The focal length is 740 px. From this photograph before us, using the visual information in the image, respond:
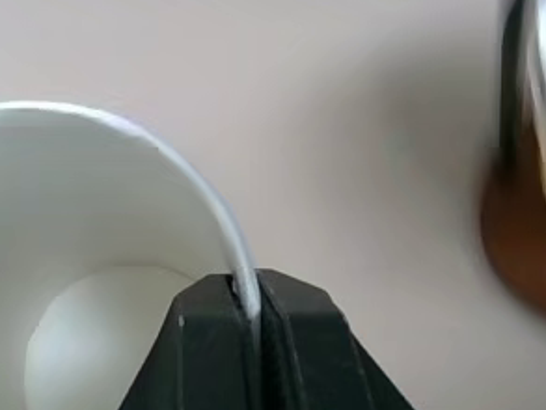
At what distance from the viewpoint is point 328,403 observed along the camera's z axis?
2.61 inches

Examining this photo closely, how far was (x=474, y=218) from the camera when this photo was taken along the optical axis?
278mm

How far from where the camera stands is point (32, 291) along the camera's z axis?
5.83 inches

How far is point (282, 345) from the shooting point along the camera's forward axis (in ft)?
0.236

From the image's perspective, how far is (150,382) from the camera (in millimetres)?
69
